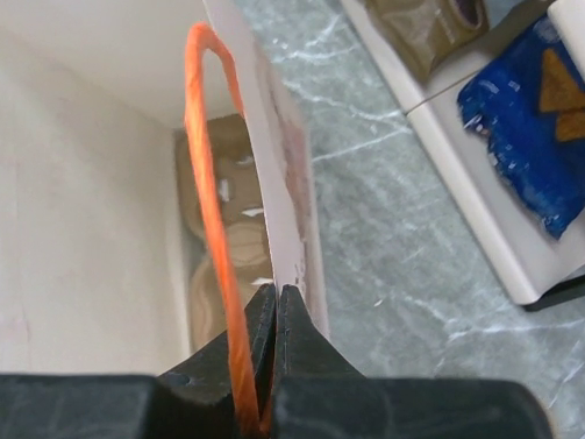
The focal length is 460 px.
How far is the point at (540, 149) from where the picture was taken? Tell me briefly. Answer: The camera is separated from the point at (540, 149) by 0.427m.
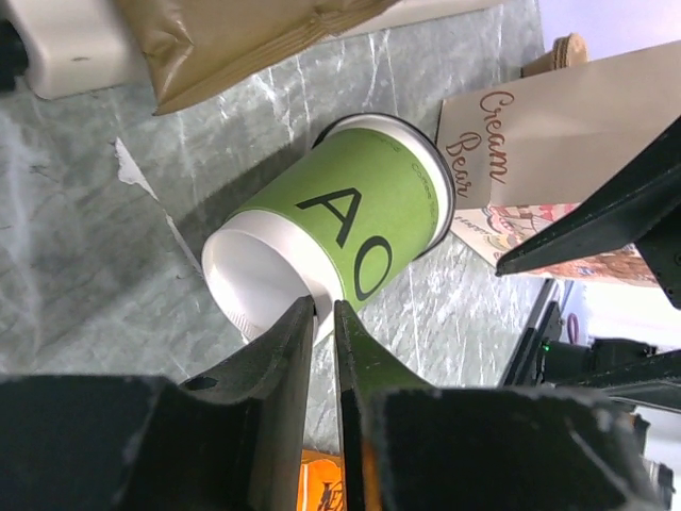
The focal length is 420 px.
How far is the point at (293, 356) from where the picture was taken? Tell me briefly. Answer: The camera is separated from the point at (293, 356) by 0.098m.
